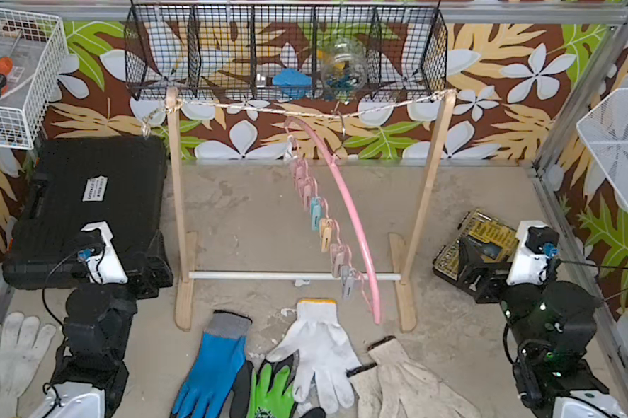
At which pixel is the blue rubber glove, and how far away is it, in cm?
(195, 416), 83.0 cm
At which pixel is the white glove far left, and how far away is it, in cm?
(13, 349), 93.6 cm
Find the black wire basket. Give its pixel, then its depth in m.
(257, 44), 0.993 m
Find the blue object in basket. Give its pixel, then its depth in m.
(295, 85), 0.956 m
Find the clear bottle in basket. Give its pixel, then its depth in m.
(347, 54), 0.935 m
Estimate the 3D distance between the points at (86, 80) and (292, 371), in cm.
72.5
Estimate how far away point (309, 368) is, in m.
0.902
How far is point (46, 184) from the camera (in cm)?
110.3
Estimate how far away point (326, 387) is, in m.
0.892
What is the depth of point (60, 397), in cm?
59.2
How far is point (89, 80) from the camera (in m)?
1.093
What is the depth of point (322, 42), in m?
0.984
